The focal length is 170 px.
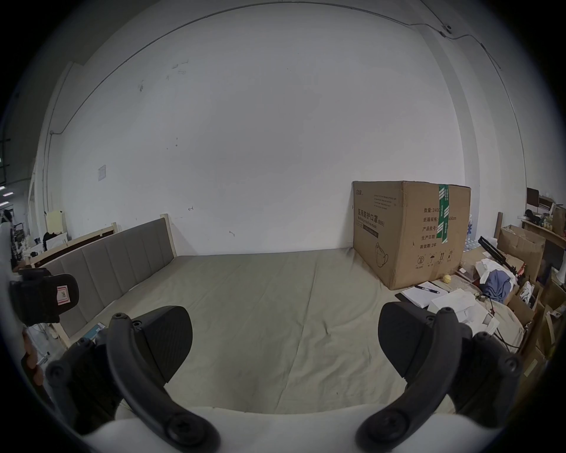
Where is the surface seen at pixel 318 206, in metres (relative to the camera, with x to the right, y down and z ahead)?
(0.254, -0.143, 1.172)

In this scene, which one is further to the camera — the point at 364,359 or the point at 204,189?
the point at 204,189

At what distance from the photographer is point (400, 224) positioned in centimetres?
58.4

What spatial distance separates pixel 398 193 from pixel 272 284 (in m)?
0.719

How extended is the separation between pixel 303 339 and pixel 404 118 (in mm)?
1617

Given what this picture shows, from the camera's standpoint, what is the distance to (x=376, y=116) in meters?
0.968

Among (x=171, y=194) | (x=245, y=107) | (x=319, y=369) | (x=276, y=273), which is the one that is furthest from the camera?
(x=171, y=194)

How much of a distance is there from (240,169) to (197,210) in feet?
1.560

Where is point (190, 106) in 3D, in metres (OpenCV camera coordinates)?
(-0.763, -0.997, 1.011)

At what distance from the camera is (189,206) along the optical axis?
121.0cm

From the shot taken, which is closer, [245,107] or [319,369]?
[319,369]

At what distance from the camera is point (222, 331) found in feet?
1.650

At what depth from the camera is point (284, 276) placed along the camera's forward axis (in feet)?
2.930

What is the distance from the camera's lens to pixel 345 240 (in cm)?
121.9

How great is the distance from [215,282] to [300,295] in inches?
18.74

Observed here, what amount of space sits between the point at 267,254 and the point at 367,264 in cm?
68.8

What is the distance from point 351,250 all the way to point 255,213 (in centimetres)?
75.2

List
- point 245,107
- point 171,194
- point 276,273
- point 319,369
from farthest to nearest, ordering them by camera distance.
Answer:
1. point 171,194
2. point 245,107
3. point 276,273
4. point 319,369

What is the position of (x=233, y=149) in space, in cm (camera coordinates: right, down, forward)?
(-35.3, -55.8, 109.9)

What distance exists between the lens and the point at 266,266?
102.2cm

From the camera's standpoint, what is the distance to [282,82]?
3.126 feet

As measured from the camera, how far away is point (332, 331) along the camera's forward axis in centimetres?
48.1
